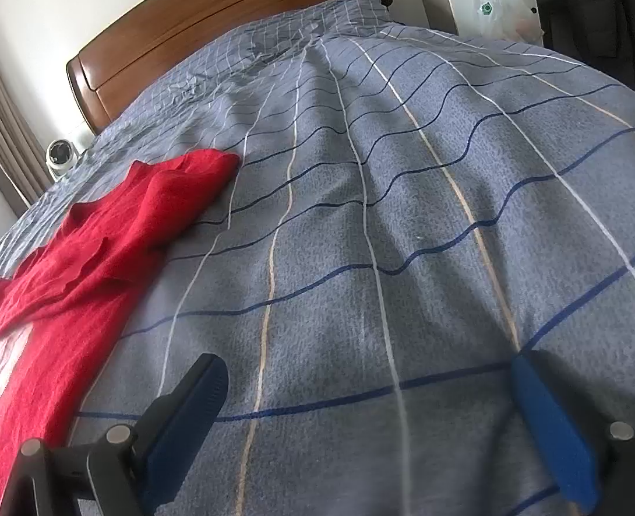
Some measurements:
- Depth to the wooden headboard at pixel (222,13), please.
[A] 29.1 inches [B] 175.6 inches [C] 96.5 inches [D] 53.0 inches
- D
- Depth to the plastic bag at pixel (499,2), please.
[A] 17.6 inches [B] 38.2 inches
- B
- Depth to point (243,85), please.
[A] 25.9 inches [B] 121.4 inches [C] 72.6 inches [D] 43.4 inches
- A
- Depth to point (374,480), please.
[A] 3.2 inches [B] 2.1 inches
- A
